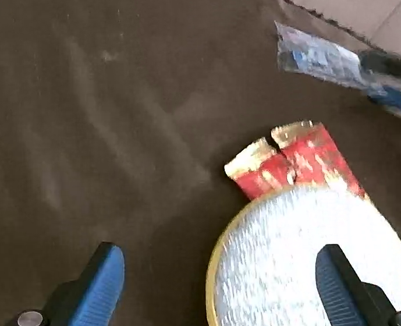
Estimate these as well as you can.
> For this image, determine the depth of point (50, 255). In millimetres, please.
133 millimetres
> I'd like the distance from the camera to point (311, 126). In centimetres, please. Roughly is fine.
21 centimetres
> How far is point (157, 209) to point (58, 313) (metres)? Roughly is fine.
0.09 metres
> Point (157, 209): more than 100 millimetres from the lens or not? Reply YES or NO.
YES
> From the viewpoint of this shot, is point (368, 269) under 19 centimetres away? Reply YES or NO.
YES
